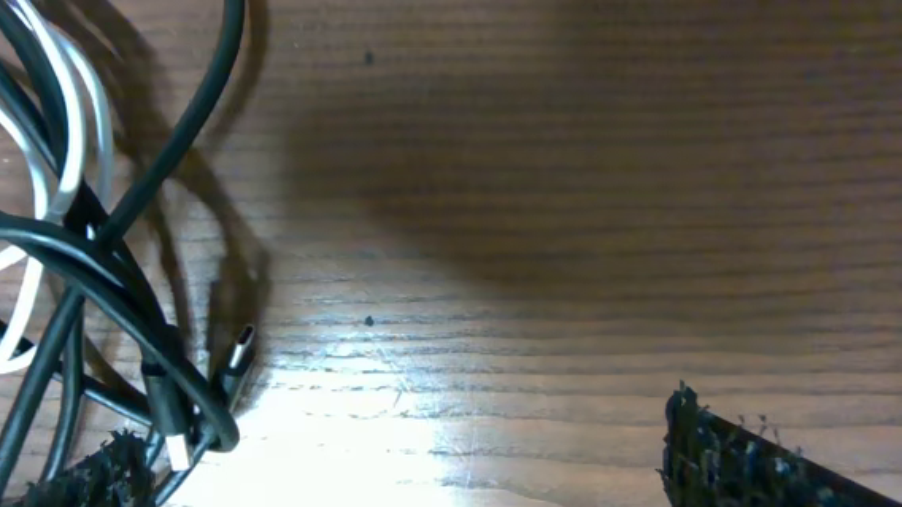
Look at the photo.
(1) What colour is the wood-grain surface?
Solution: The surface is brown.
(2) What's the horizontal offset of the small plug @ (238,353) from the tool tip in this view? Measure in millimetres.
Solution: Estimate: 38 mm to the left.
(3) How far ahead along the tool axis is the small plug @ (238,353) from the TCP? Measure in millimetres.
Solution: 40 mm in the pointing direction.
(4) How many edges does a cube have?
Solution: A cube has twelve edges.
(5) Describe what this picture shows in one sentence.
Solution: A tangle of black and white cables with metal-tipped connectors lies at the left of a wood-grain surface, with rough dark gripper tips showing at the bottom edge.
